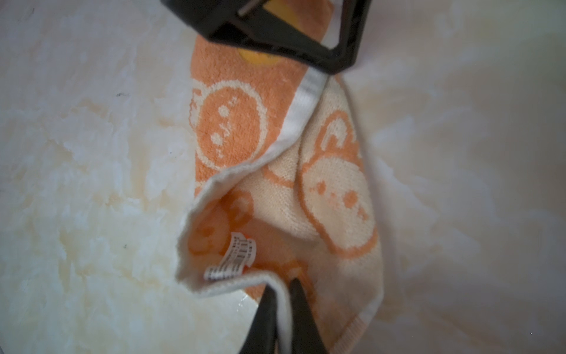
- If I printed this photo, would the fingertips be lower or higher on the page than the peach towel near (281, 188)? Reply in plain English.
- In the photo, the fingertips appear lower than the peach towel near (281, 188).
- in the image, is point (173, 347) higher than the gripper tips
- No.
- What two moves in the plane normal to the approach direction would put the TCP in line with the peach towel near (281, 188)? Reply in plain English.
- Approximately 0.2 cm right and 3.4 cm up.
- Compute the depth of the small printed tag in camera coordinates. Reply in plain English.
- Looks like 9.8 cm.
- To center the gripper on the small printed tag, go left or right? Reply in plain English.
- Should be left.
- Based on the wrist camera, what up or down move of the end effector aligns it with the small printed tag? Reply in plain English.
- Jog 1.0 cm up.
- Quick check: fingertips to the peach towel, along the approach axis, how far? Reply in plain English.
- About 3.2 cm along the axis.
